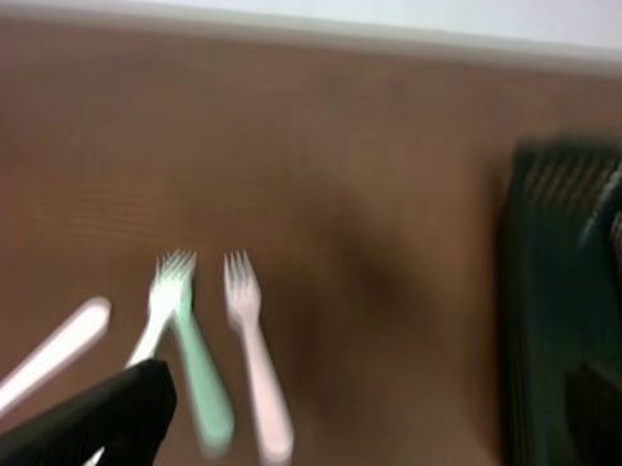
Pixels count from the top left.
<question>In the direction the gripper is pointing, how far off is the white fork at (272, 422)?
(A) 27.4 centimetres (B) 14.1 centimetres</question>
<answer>B</answer>
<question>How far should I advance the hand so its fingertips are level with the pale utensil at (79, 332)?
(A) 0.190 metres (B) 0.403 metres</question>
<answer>A</answer>
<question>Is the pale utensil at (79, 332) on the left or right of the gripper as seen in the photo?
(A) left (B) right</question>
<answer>A</answer>
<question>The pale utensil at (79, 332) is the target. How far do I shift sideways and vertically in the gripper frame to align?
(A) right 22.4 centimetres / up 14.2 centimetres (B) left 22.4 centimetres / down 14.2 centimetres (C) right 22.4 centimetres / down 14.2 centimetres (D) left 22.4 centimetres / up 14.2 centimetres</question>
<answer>B</answer>
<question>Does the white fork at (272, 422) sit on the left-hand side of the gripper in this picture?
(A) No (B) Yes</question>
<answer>B</answer>
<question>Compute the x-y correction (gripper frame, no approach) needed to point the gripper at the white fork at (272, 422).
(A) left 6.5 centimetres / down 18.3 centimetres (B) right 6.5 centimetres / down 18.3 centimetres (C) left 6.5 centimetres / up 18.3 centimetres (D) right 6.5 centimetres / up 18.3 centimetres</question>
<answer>A</answer>
